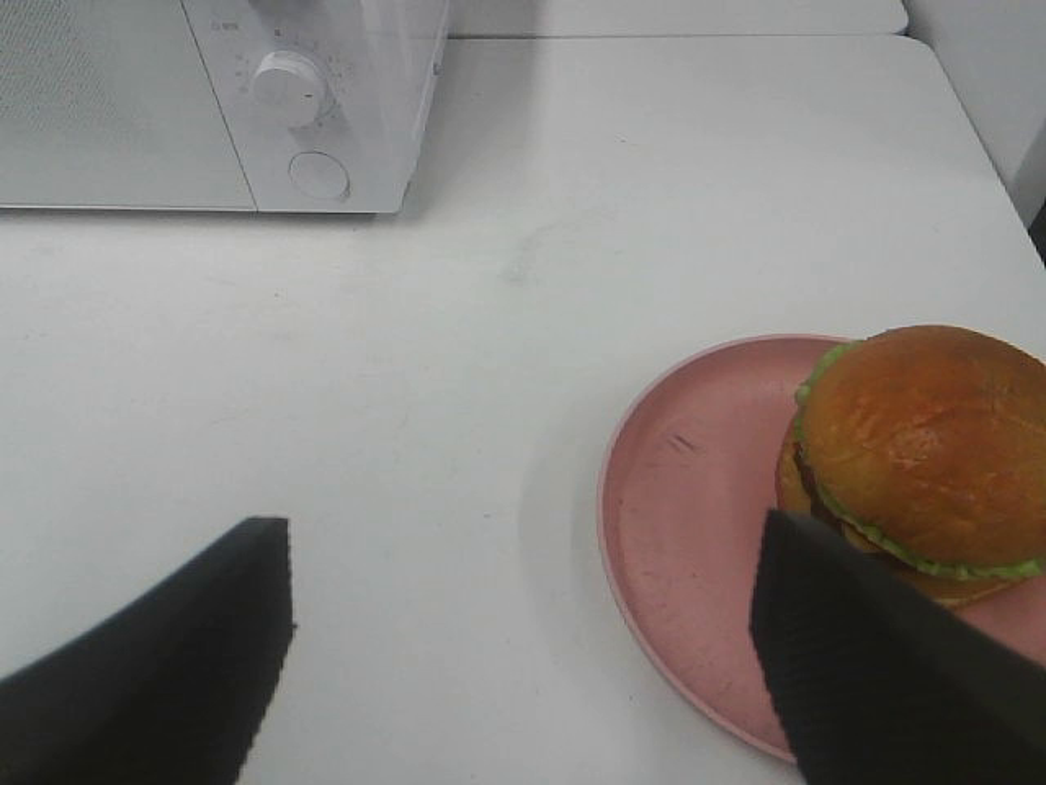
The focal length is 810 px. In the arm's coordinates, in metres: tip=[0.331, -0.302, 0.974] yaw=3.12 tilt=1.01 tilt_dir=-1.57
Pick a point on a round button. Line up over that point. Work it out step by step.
Round button: at (321, 179)
Where the gripper would land: below the image
Error right in the image ≈ -0.124 m
Error up in the image ≈ 0.345 m
Image right, in the arm's axes = (cos(yaw), sin(yaw)) = (cos(3.12), sin(3.12)) = (-1.000, 0.022)
Image up, in the arm's axes = (-sin(yaw), cos(yaw)) = (-0.022, -1.000)
Move = error right × image right + error up × image up = -0.124 × (-1.000, 0.022) + 0.345 × (-0.022, -1.000) = (0.116, -0.348) m
Goal = tip + move = (0.331, -0.302) + (0.116, -0.348) = (0.447, -0.650) m
Distance to move = √(0.116² + (-0.348)²) = 0.367 m
Lined up already (within 0.02 m)? 0.367 ≥ 0.02, so no
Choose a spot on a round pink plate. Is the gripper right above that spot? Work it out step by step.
Round pink plate: at (692, 458)
Where the gripper would land: below the image
Error right in the image ≈ 0.082 m
Error up in the image ≈ 0.162 m
Image right, in the arm's axes = (cos(yaw), sin(yaw)) = (cos(3.12), sin(3.12)) = (-1.000, 0.022)
Image up, in the arm's axes = (-sin(yaw), cos(yaw)) = (-0.022, -1.000)
Move = error right × image right + error up × image up = 0.082 × (-1.000, 0.022) + 0.162 × (-0.022, -1.000) = (-0.086, -0.160) m
Goal = tip + move = (0.331, -0.302) + (-0.086, -0.160) = (0.245, -0.462) m
Distance to move = √((-0.086)² + (-0.160)²) = 0.182 m
Lined up (within 0.02 m)? 0.182 ≥ 0.02, so no
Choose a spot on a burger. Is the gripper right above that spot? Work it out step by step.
Burger: at (912, 448)
Where the gripper would land: below the image
Error right in the image ≈ 0.138 m
Error up in the image ≈ 0.104 m
Image right, in the arm's axes = (cos(yaw), sin(yaw)) = (cos(3.12), sin(3.12)) = (-1.000, 0.022)
Image up, in the arm's axes = (-sin(yaw), cos(yaw)) = (-0.022, -1.000)
Move = error right × image right + error up × image up = 0.138 × (-1.000, 0.022) + 0.104 × (-0.022, -1.000) = (-0.140, -0.101) m
Goal = tip + move = (0.331, -0.302) + (-0.140, -0.101) = (0.191, -0.403) m
Distance to move = √((-0.140)² + (-0.101)²) = 0.173 m
Lined up (within 0.02 m)? 0.173 ≥ 0.02, so no
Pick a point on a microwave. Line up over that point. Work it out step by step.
Microwave: at (143, 105)
Where the gripper would land: below the image
Error right in the image ≈ -0.217 m
Error up in the image ≈ 0.356 m
Image right, in the arm's axes = (cos(yaw), sin(yaw)) = (cos(3.12), sin(3.12)) = (-1.000, 0.022)
Image up, in the arm's axes = (-sin(yaw), cos(yaw)) = (-0.022, -1.000)
Move = error right × image right + error up × image up = -0.217 × (-1.000, 0.022) + 0.356 × (-0.022, -1.000) = (0.209, -0.361) m
Goal = tip + move = (0.331, -0.302) + (0.209, -0.361) = (0.540, -0.663) m
Distance to move = √(0.209² + (-0.361)²) = 0.417 m
Lined up already (within 0.02 m)? 0.417 ≥ 0.02, so no
